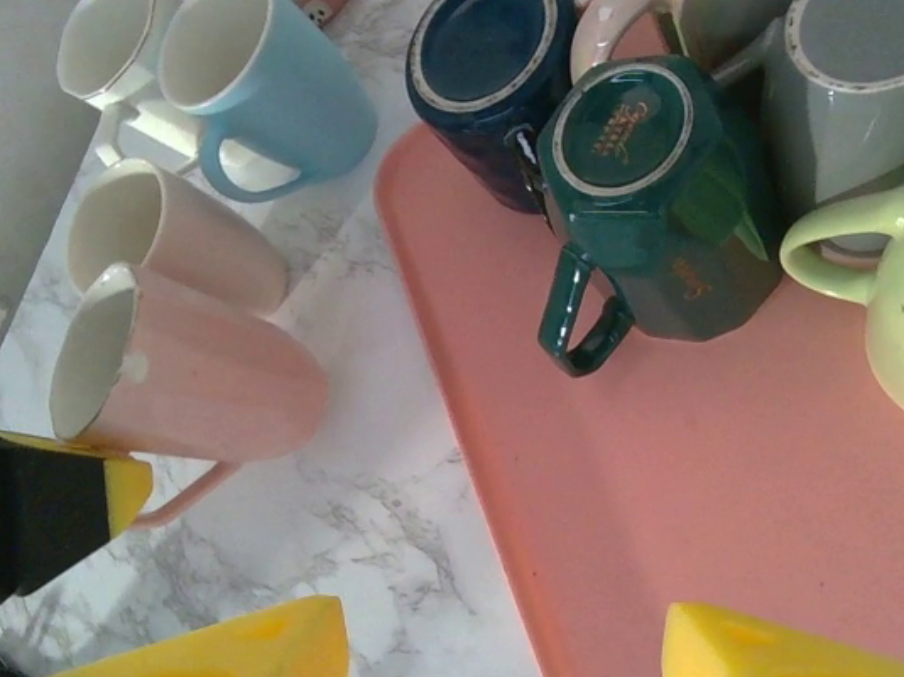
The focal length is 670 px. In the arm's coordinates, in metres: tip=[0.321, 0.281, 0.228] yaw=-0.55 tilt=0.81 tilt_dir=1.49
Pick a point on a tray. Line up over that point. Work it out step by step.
Tray: pixel (722, 488)
Spot straight below the gripper: (726, 587)
Error right in the picture ≈ 0.002 m
Error up in the picture ≈ 0.040 m
Picture right, in the arm's axes = (cos(yaw), sin(yaw)) = (cos(-0.55), sin(-0.55)) = (0.853, -0.523)
Picture up, in the arm's axes = (-sin(yaw), cos(yaw)) = (0.523, 0.853)
Move = error right · picture right + error up · picture up = 0.002 · (0.853, -0.523) + 0.040 · (0.523, 0.853) = (0.023, 0.033) m
Target = tip + move = (0.321, 0.281) + (0.023, 0.033) = (0.344, 0.314) m
Length of the move = √(0.023² + 0.033²) = 0.040 m
Lined up to begin with (within 0.02 m)? 0.040 ≥ 0.02, so no
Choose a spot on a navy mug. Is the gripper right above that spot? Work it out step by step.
Navy mug: pixel (485, 49)
Spot straight below the gripper: (726, 587)
Error right in the picture ≈ -0.066 m
Error up in the picture ≈ 0.220 m
Picture right, in the arm's axes = (cos(yaw), sin(yaw)) = (cos(-0.55), sin(-0.55)) = (0.853, -0.523)
Picture up, in the arm's axes = (-sin(yaw), cos(yaw)) = (0.523, 0.853)
Move = error right · picture right + error up · picture up = -0.066 · (0.853, -0.523) + 0.220 · (0.523, 0.853) = (0.059, 0.222) m
Target = tip + move = (0.321, 0.281) + (0.059, 0.222) = (0.380, 0.503) m
Length of the move = √(0.059² + 0.222²) = 0.230 m
Lined up (within 0.02 m)? 0.230 ≥ 0.02, so no
